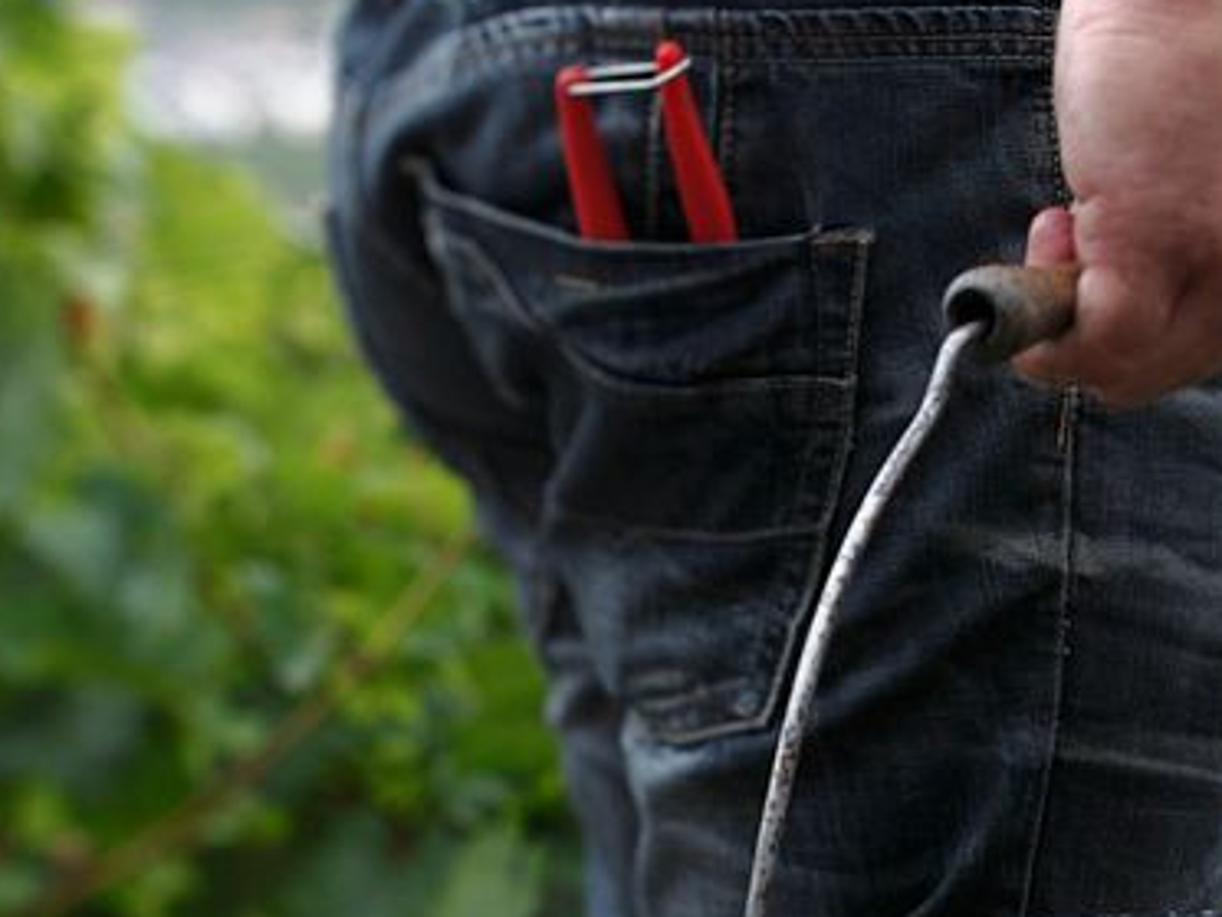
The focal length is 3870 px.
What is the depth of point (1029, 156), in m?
1.124
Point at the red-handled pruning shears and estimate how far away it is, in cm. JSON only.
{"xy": [675, 136], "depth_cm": 111.8}
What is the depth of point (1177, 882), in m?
1.201
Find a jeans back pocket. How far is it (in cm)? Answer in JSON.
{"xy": [671, 435], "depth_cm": 116.4}
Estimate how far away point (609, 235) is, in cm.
115.0
